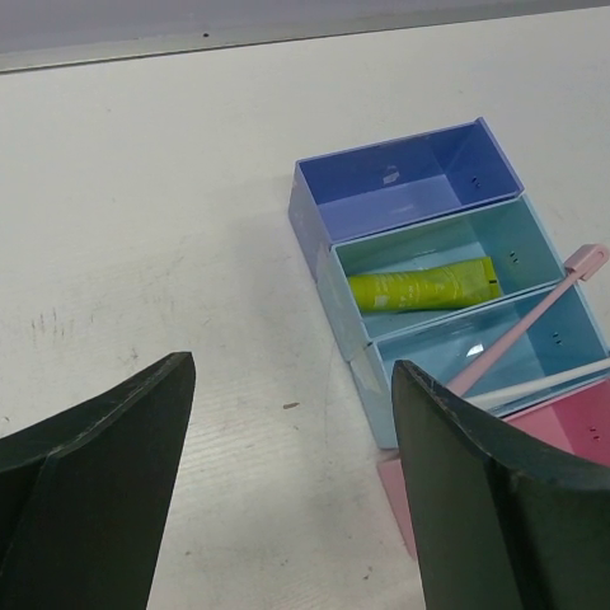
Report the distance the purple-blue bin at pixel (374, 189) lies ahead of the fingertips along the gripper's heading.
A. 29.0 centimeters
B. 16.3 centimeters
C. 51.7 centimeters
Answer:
A
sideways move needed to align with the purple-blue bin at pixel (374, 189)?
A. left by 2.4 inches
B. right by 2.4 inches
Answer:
B
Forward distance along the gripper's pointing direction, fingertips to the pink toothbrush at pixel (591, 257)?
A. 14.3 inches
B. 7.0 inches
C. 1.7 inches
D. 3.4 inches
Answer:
B
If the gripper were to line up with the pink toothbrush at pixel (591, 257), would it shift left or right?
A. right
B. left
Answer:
A
